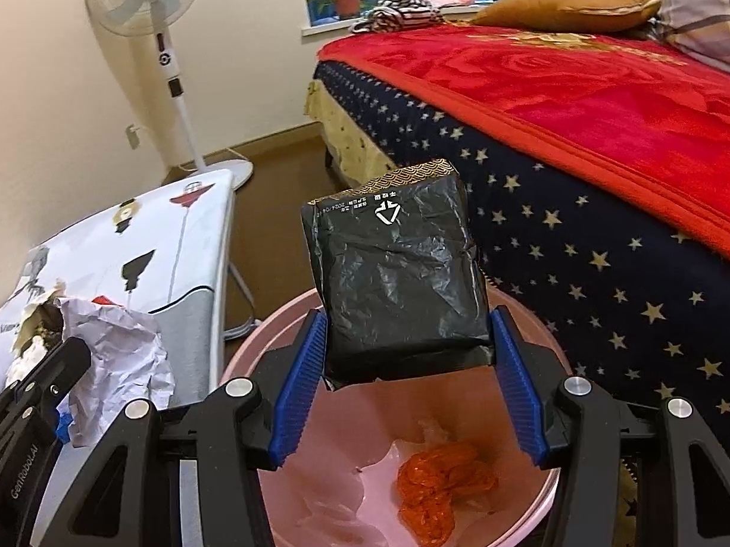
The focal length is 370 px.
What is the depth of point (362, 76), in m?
0.524
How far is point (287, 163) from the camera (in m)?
1.412
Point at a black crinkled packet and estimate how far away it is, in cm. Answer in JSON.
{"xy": [392, 250], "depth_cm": 13.3}
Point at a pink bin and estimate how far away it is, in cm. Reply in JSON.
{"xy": [333, 503], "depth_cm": 31.3}
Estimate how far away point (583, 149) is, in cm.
19.0
